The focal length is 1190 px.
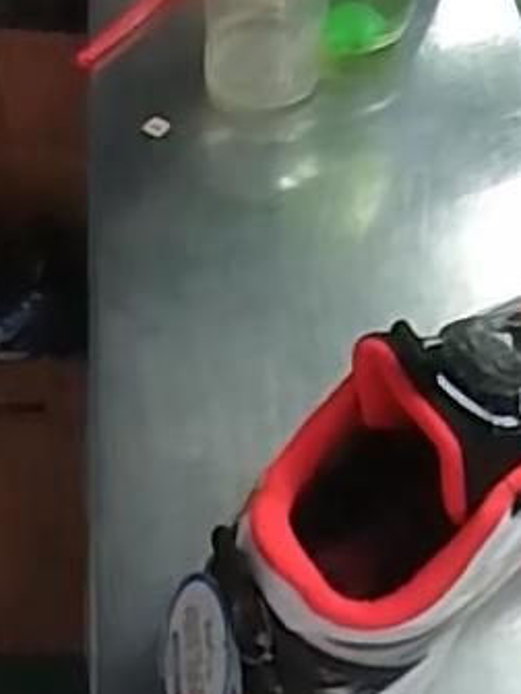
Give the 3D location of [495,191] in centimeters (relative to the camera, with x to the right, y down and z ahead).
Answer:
(20.7, -13.7, 103.8)

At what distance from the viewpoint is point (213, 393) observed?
509mm

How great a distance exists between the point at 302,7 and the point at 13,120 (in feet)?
1.783

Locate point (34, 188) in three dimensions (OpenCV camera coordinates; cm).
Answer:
(-21.2, -14.8, 111.0)

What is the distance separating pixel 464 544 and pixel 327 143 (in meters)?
0.318

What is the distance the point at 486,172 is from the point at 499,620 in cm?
66.2

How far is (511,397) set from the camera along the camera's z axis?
14.70 inches

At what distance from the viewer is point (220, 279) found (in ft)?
1.799

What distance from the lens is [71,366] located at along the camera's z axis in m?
0.801

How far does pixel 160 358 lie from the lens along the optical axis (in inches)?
20.62

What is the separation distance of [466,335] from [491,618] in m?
0.128

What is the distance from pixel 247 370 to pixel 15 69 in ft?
1.866

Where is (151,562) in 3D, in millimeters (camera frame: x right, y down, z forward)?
(-42, 83, 485)

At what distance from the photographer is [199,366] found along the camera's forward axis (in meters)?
0.519

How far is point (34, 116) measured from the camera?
1038mm

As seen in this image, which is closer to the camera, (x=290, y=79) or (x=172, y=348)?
(x=172, y=348)

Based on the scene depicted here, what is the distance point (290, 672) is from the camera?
386 mm

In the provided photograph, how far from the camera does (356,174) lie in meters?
0.667

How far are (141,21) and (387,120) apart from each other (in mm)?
435
